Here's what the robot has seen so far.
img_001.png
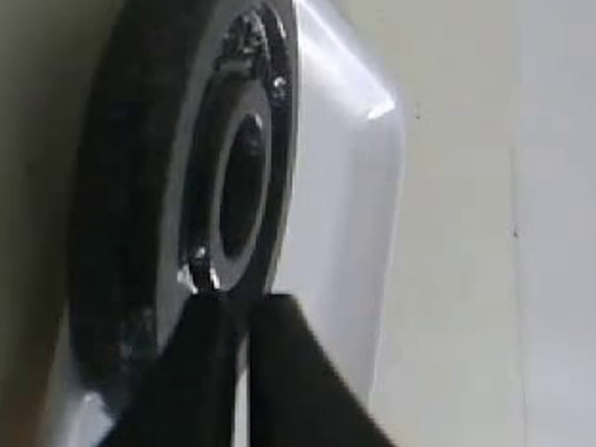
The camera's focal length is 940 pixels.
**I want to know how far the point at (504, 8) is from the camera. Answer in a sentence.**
The point at (504, 8) appears at a camera distance of 58.4 cm.

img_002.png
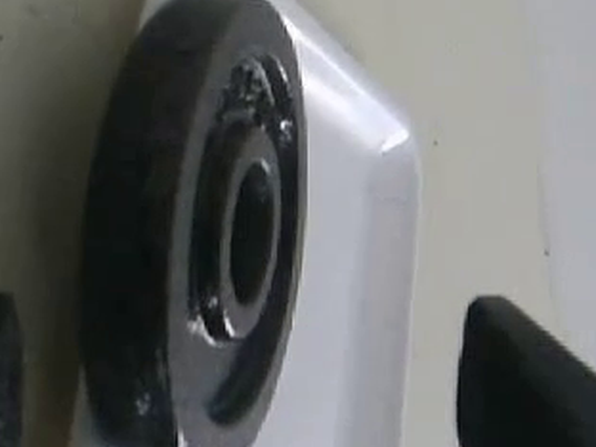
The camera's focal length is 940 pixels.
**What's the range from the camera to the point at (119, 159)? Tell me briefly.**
The point at (119, 159) is at a depth of 14.0 cm.

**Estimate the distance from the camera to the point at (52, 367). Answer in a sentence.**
From the viewpoint of this photo, the point at (52, 367) is 16.2 cm away.

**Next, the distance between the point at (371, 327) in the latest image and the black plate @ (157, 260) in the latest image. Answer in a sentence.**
The vector from the point at (371, 327) in the latest image to the black plate @ (157, 260) in the latest image has a length of 19.7 cm.

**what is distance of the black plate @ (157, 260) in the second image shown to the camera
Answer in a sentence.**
From the lens, the black plate @ (157, 260) in the second image shown is about 13.9 cm away.

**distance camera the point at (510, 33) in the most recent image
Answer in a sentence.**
The distance between the lens and the point at (510, 33) in the most recent image is 56.6 cm.

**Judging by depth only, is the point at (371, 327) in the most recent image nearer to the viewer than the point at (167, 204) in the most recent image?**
no

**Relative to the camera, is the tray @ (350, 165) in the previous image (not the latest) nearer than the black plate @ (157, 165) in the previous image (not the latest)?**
no

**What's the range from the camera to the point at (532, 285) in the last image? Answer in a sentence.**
The estimated depth of the point at (532, 285) in the last image from the camera is 67.9 cm.

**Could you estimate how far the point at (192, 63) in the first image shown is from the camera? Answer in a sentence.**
The distance from the camera to the point at (192, 63) in the first image shown is 14.0 cm.

